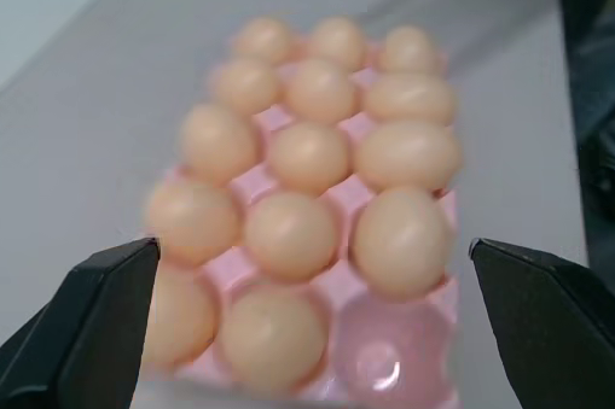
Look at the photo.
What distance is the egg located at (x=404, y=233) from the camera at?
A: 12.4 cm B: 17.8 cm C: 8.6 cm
B

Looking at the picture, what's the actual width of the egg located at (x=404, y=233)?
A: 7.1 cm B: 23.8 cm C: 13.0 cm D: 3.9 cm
D

